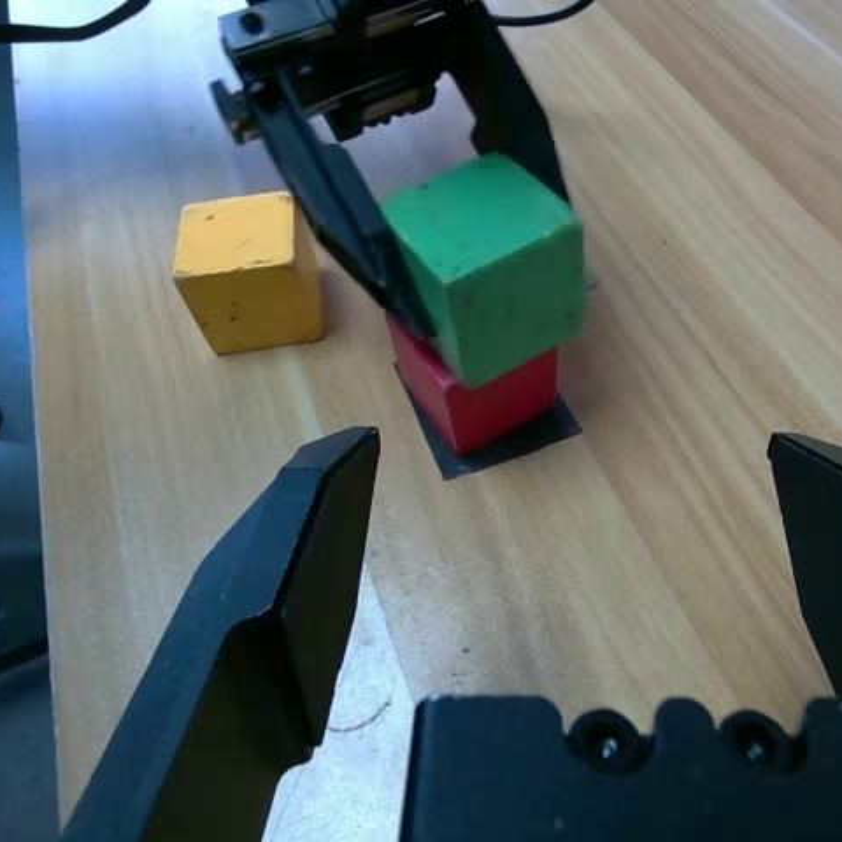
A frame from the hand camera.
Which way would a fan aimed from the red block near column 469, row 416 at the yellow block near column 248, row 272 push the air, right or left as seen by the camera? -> left
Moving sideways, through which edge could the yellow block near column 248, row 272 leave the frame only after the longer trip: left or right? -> right
